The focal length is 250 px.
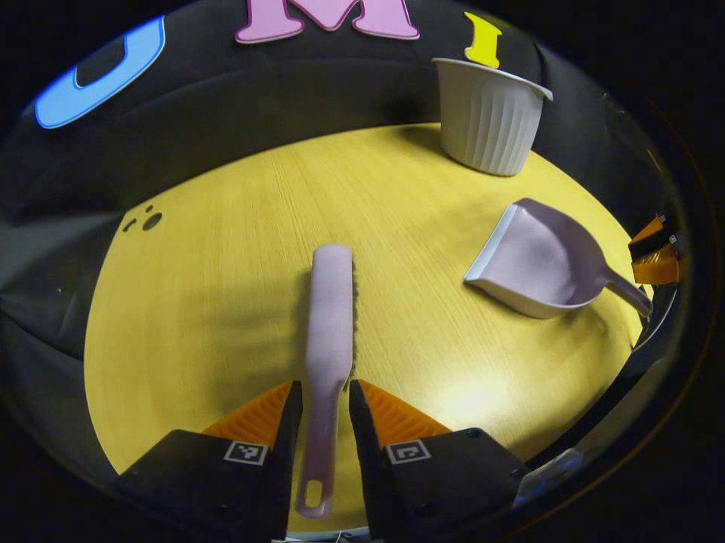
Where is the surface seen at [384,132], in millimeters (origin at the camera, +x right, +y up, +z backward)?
(62, 344, -449)

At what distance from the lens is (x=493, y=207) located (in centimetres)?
31.6

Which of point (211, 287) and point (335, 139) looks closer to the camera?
point (211, 287)

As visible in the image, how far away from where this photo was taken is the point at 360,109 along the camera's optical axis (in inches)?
15.24

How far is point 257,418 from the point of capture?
8.5 cm

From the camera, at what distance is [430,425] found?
8.7 cm

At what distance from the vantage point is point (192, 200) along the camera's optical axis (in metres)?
0.333

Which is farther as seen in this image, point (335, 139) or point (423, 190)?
point (335, 139)

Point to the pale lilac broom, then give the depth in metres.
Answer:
[330, 317], 0.168 metres

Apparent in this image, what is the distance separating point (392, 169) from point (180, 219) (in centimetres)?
36.4

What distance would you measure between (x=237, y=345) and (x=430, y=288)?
0.203 m

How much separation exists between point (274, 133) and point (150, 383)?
0.498m

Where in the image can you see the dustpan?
(535, 265)

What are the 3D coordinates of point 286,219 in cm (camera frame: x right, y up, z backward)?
(-9.7, 7.9, -29.7)

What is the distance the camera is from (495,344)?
0.672ft

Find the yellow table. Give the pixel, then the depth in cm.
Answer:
[199,317], 21.3 cm

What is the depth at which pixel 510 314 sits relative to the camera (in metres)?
0.222

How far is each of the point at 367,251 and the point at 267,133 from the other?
1.111 ft

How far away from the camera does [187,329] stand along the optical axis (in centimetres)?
20.4

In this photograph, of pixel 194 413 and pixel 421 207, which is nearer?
pixel 194 413
